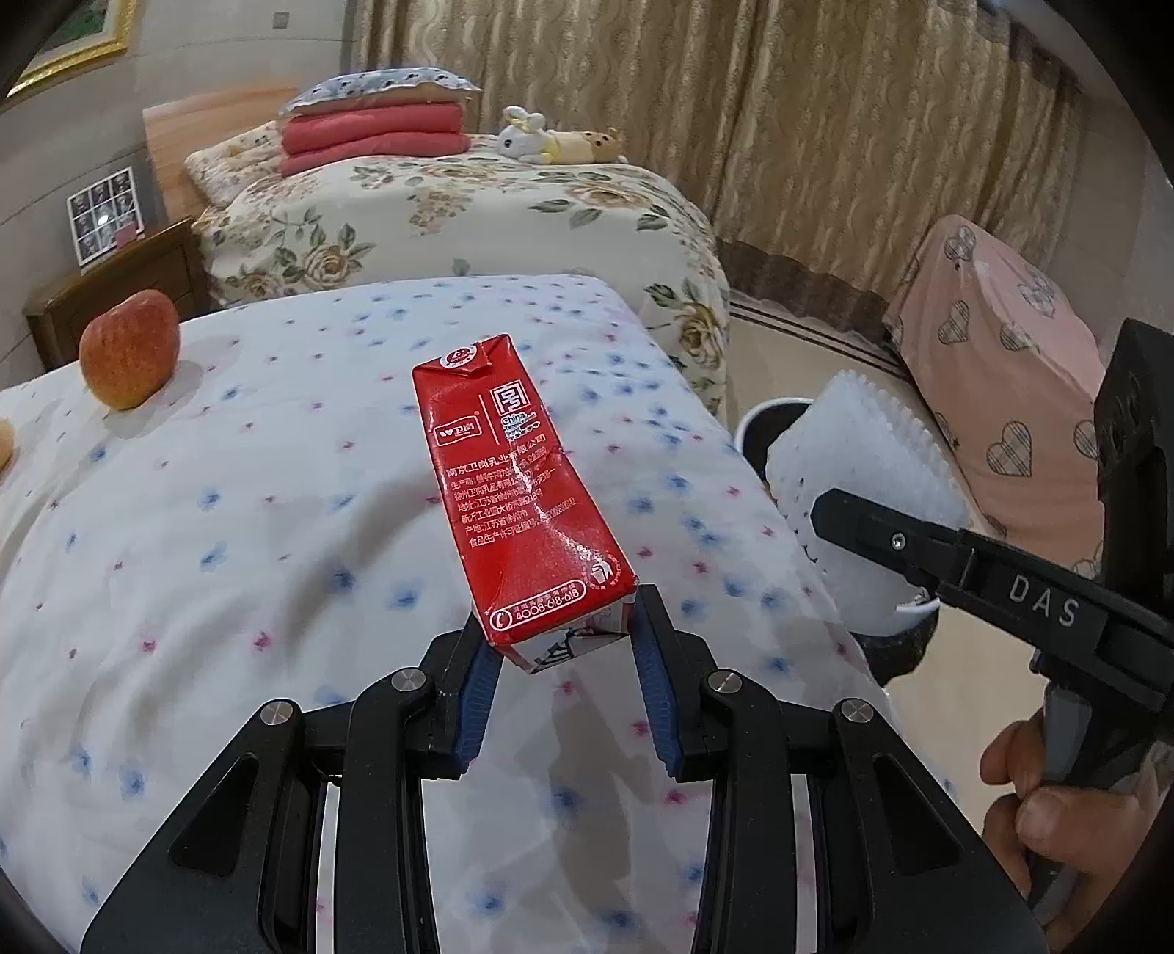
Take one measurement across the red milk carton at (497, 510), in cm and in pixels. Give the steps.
Real size: about 3.0 cm
Opposite edges: (452, 530), (577, 476)
Size in pixels = sqrt((577 - 452)^2 + (530 - 476)^2) = 136 px
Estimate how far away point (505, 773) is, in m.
0.120
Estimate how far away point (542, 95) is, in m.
1.391
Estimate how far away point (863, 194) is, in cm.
131.9
